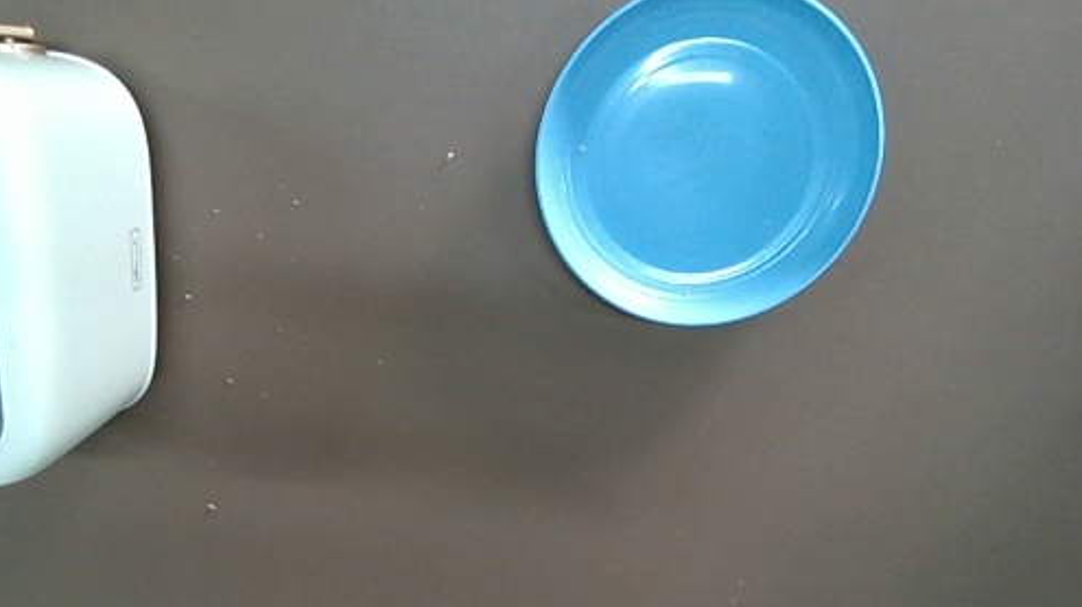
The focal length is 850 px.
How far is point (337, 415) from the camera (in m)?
0.595
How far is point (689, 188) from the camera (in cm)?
51.6
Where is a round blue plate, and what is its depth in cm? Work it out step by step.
Location: (711, 145)
Edges: (536, 150), (881, 150)
Apparent size = 881 - 536 = 345 px
Physical size ~ 19.6 cm
Distance from the camera = focal length * physical size / apparent size = 850 * 19.6 / 345 = 48.3 cm
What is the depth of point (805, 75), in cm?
48.4
